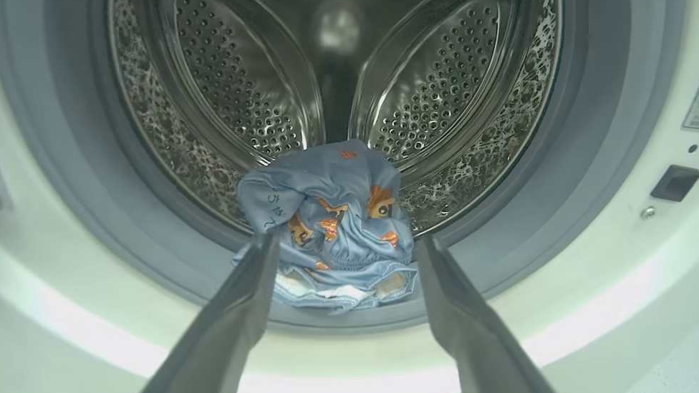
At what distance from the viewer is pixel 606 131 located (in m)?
0.183

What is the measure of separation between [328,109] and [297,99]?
0.048 meters

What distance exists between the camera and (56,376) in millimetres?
300

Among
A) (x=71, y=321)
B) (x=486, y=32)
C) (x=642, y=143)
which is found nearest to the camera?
(x=642, y=143)

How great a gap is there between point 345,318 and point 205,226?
0.139 metres

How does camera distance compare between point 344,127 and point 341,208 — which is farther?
point 344,127

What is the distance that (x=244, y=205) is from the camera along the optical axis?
0.309 metres

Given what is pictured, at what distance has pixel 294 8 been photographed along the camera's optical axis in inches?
18.25

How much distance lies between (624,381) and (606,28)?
0.308m

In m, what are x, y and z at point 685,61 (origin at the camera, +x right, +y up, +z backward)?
(0.163, 0.066, -0.163)

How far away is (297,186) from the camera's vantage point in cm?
30.6

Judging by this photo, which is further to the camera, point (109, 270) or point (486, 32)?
point (486, 32)

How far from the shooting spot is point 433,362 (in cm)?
30.8

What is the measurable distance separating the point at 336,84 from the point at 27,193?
0.388 meters

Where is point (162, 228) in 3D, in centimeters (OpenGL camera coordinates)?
(-13.2, -2.3, -25.1)

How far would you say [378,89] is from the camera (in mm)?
522

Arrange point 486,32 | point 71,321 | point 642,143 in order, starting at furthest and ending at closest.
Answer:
point 486,32
point 71,321
point 642,143

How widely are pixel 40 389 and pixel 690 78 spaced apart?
538 mm

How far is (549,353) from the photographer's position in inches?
10.81

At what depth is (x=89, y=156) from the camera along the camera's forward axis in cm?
19.9

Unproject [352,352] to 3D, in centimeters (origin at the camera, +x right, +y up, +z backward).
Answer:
(0.2, -13.6, -30.4)

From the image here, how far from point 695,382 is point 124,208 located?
3.282 feet

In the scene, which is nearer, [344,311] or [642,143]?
[642,143]
